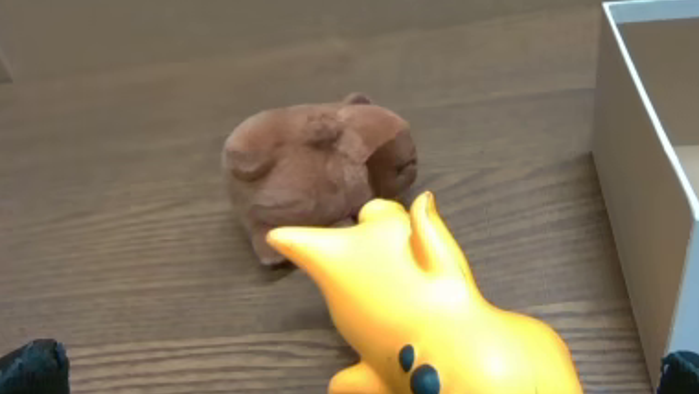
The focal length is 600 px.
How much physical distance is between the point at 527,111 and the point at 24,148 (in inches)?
16.90

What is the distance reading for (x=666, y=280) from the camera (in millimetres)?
224

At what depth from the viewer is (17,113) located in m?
0.597

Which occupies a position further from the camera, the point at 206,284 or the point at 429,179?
the point at 429,179

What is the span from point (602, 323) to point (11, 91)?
627 millimetres

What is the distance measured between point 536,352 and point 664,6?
8.66 inches

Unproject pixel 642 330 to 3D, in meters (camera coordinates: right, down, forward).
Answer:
(0.130, 0.059, 0.264)

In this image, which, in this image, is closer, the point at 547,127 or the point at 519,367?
the point at 519,367

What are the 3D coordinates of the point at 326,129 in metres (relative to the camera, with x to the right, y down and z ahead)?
(-0.012, -0.037, 0.329)

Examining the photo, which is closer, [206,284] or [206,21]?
[206,284]

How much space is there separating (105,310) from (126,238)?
0.208 ft

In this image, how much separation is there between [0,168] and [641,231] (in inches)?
19.46

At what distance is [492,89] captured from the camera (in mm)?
469

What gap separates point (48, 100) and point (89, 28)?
0.280ft

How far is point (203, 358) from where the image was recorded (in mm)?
311

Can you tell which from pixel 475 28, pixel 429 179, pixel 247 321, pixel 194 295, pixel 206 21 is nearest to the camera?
pixel 247 321

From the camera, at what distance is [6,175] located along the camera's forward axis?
49.8 centimetres

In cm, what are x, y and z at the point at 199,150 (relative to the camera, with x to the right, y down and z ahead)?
(-11.8, -3.8, 47.5)

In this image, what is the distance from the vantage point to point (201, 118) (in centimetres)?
51.7

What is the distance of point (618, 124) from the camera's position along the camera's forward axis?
30.3 centimetres

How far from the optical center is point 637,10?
0.320m

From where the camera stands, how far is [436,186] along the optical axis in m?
0.384

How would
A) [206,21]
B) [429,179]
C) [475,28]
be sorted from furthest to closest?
[206,21]
[475,28]
[429,179]
